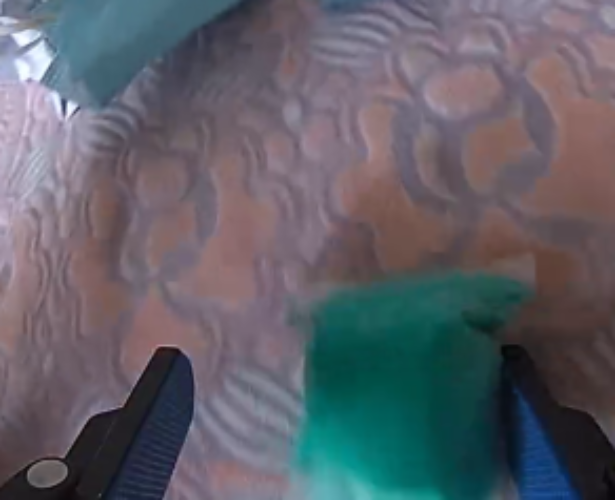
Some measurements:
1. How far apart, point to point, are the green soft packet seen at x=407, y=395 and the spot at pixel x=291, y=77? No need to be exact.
Approximately 0.12 m.
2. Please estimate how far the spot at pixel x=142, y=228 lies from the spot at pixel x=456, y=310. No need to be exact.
Approximately 0.11 m.
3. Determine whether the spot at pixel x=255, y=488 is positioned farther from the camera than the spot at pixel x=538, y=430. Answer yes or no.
Yes.
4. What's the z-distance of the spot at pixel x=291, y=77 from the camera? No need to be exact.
Approximately 0.18 m.
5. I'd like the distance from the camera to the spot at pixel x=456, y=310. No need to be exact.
Approximately 0.11 m.
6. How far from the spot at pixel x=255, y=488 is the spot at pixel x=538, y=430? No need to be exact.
Approximately 0.08 m.
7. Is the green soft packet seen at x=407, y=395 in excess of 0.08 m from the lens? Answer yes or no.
Yes.
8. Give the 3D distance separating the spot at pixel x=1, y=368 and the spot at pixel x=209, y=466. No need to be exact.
Approximately 0.10 m.
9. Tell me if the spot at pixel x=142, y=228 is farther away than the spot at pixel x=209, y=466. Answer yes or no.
Yes.
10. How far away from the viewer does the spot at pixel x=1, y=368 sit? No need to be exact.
Approximately 0.19 m.
